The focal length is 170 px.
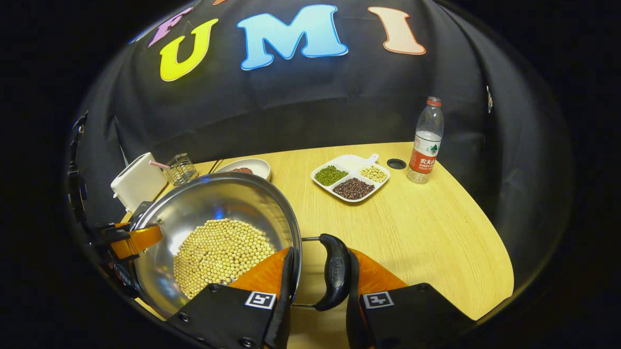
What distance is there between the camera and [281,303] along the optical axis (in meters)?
0.06

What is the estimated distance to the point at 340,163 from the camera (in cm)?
44.7

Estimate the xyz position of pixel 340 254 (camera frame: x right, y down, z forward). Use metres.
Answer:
(0.021, 0.063, 0.104)

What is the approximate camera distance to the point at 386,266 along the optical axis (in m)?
0.20

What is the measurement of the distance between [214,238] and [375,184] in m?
0.33

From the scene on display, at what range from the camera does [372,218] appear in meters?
0.29

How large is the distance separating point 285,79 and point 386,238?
566 mm

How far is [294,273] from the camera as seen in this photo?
0.10 meters

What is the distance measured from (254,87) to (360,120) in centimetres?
38.8

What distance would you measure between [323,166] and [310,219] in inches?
7.23

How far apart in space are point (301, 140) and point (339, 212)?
37.1cm

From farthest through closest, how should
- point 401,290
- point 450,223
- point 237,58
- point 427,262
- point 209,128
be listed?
point 209,128 → point 237,58 → point 450,223 → point 427,262 → point 401,290

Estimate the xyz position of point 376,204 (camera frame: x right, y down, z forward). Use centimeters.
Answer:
(13.3, 6.8, 32.1)

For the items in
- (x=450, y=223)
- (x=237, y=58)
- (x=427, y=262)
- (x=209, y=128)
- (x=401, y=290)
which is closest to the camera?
(x=401, y=290)

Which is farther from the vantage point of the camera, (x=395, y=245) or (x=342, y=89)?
(x=342, y=89)

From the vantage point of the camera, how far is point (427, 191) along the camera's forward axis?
1.044ft

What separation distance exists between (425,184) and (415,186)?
0.03m

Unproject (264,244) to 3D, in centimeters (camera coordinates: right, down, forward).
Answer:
(-5.9, 10.0, 19.4)

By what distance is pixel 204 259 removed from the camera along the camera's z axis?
0.570 ft

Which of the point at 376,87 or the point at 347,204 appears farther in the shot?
the point at 376,87

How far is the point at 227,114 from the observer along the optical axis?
21.53 inches

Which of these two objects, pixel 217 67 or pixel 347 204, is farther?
pixel 217 67

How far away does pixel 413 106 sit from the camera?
48.1cm
